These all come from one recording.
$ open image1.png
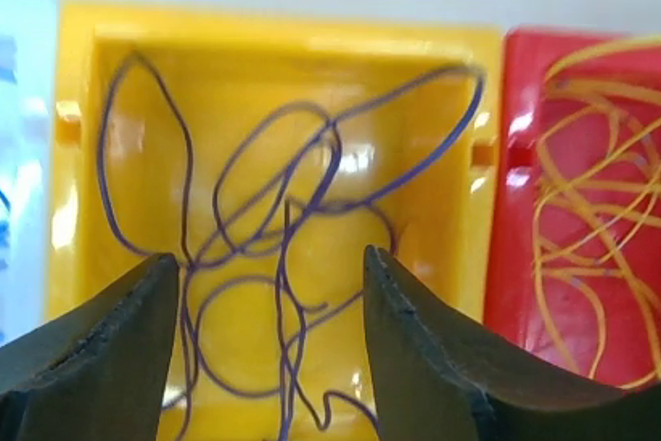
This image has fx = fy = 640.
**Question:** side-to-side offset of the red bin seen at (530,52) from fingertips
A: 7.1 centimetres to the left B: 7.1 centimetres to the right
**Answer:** B

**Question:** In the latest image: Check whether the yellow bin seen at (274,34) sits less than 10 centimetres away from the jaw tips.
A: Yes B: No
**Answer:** A

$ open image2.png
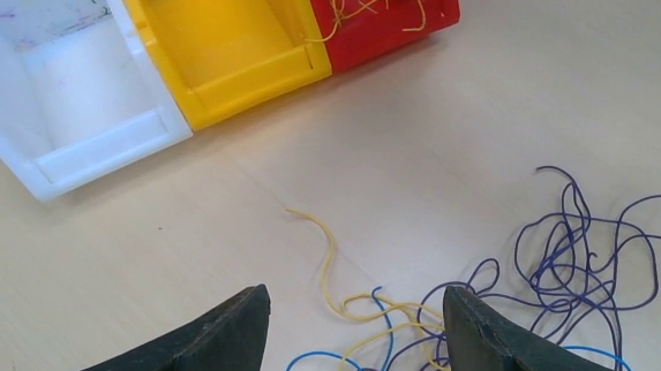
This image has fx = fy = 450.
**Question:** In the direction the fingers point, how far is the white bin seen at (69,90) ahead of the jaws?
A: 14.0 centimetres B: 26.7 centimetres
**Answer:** B

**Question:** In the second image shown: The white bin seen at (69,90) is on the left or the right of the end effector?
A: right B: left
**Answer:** B

